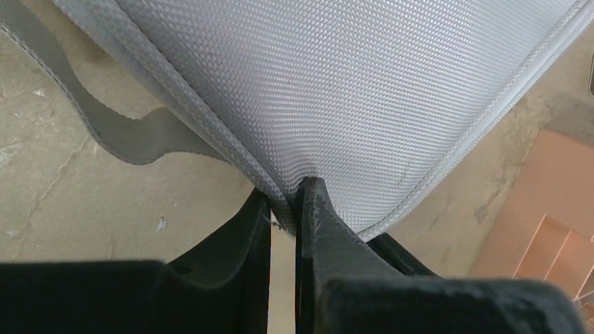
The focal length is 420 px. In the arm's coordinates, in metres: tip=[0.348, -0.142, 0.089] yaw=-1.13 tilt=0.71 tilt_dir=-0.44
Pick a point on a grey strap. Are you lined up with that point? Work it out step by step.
Grey strap: pixel (154, 135)
Spot straight below the gripper: (294, 187)
Gap right in the image ≈ -0.029 m
Gap up in the image ≈ -0.003 m
Image right, in the arm's axes = (cos(yaw), sin(yaw)) = (cos(-1.13), sin(-1.13)) = (0.427, -0.904)
Image up, in the arm's axes = (-sin(yaw), cos(yaw)) = (0.904, 0.427)
Move = gap right × image right + gap up × image up = -0.029 × (0.427, -0.904) + (-0.003) × (0.904, 0.427) = (-0.015, 0.025) m
Target = tip + move = (0.348, -0.142) + (-0.015, 0.025) = (0.333, -0.117) m
Length of the move = √((-0.015)² + 0.025²) = 0.029 m
Lined up (within 0.02 m)? 0.029 ≥ 0.02, so no
